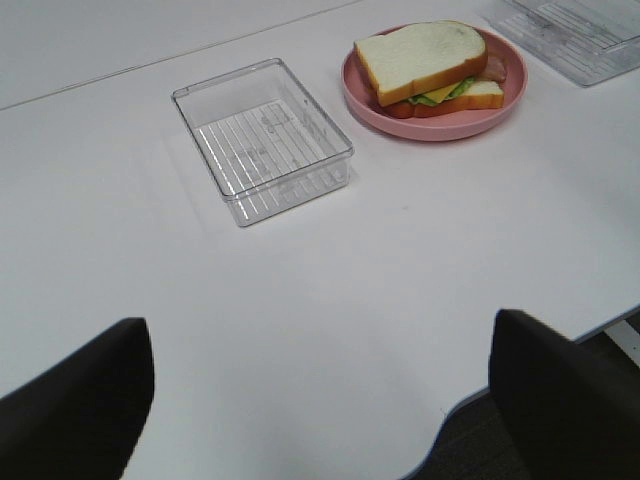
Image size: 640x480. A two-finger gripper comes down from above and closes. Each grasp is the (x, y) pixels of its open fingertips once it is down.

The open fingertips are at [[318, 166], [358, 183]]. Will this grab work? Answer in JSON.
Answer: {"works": true}

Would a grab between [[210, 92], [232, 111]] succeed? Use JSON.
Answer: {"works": true}

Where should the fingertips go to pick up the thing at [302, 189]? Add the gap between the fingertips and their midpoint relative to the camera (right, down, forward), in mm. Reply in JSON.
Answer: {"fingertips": [[295, 132], [337, 120]], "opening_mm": 48, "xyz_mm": [-2, -99, 533]}

